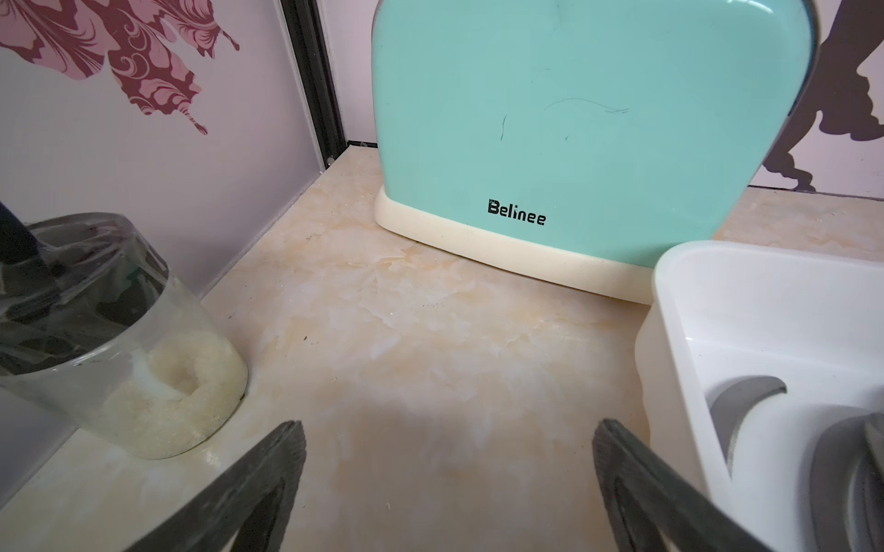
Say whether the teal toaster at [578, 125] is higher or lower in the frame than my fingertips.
higher
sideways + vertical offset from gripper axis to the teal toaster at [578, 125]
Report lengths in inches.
right by 3.0 in / up by 2.9 in
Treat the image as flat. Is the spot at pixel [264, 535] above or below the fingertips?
below
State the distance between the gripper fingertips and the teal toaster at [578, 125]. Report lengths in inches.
6.5 in
